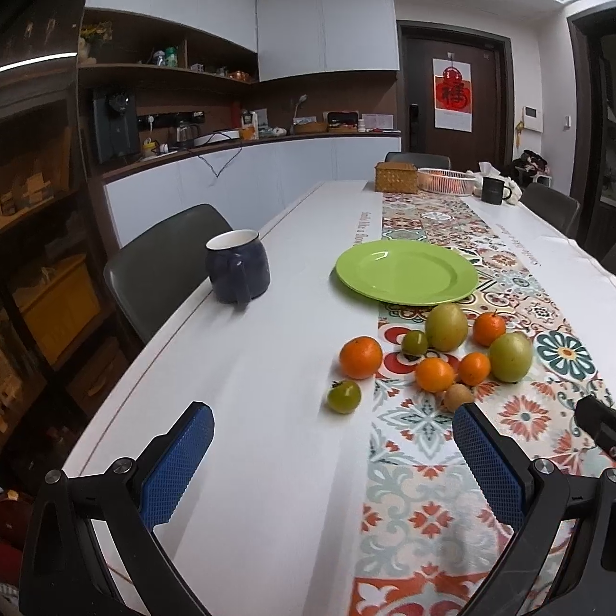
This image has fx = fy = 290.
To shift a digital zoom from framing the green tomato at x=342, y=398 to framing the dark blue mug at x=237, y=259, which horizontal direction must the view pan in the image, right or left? Left.
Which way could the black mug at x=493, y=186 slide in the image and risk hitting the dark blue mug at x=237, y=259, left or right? Left.
